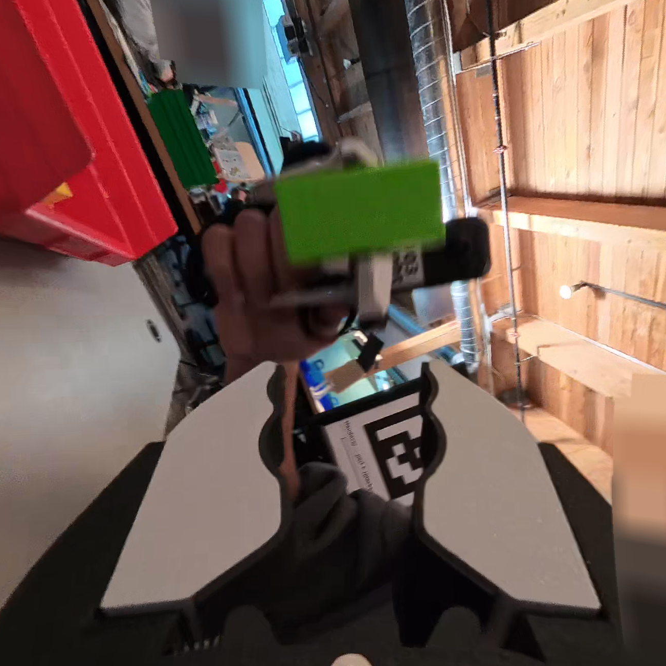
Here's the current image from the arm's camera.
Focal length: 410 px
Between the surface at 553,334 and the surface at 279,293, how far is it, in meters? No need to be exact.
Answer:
4.29 meters
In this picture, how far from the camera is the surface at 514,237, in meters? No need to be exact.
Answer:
4.35 meters
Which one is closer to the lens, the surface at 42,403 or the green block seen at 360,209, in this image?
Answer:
the green block seen at 360,209
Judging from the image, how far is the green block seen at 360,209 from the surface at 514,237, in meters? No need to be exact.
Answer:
4.68 meters
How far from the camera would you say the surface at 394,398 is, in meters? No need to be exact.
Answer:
0.73 meters
